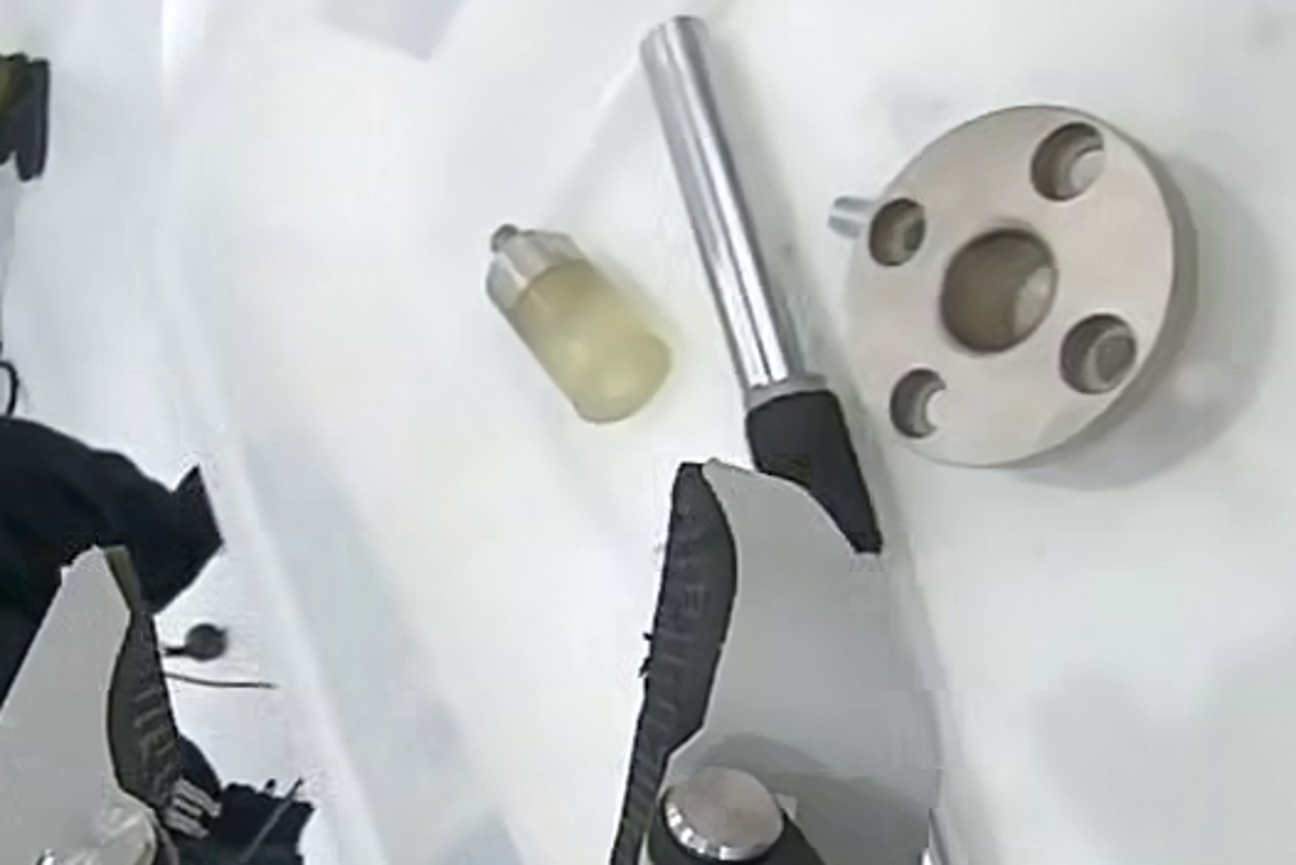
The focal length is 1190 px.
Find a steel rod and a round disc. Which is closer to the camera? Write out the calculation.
Steel rod: at (725, 205), depth ≈ 25.1 cm
Round disc: at (1021, 282), depth ≈ 19.5 cm
Compare the depths: 19.5 < 25.1
Closer: round disc
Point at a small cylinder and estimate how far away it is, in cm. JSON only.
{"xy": [582, 326], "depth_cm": 27.4}
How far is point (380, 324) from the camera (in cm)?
35.7
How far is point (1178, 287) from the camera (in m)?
0.177
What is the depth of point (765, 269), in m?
0.247
